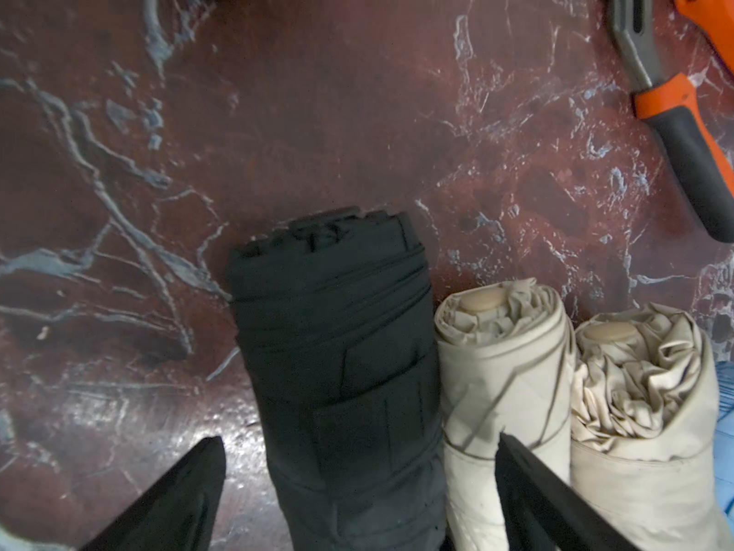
If this scene were split into depth-ordered layers for compositing, would the layer for the crumpled cream umbrella at column 642, row 396 sit above the layer for the black umbrella at column 336, row 362?
A. yes
B. no
=> B
To wedge a folded napkin into the gap between the crumpled cream umbrella at column 642, row 396 and the black umbrella at column 336, row 362, which side of the crumpled cream umbrella at column 642, row 396 should it go against, from the camera's view: left or right?
A. right
B. left
=> B
Once the picture is given a quarter turn to the left, is the black umbrella at column 336, row 362 positioned lower or higher than the crumpled cream umbrella at column 642, row 396?
A. higher
B. lower
=> B
